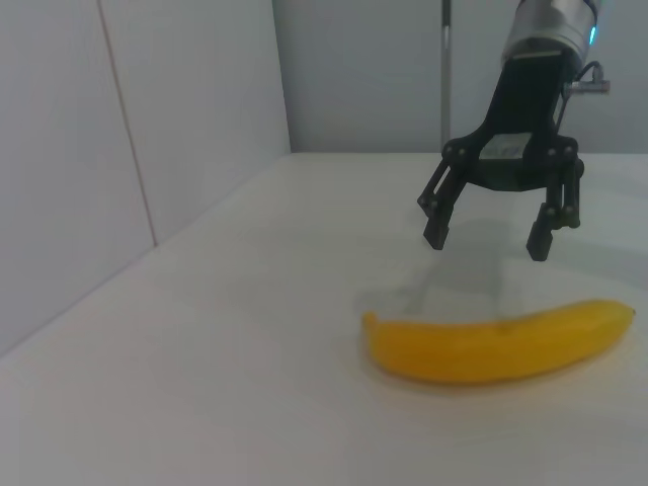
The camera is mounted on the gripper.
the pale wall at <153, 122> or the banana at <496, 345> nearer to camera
the banana
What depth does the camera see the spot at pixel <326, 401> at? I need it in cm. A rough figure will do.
around 40 centimetres
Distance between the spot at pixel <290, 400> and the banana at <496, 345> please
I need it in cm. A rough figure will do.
around 14 centimetres
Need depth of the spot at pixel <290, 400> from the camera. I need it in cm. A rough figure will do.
around 40 centimetres
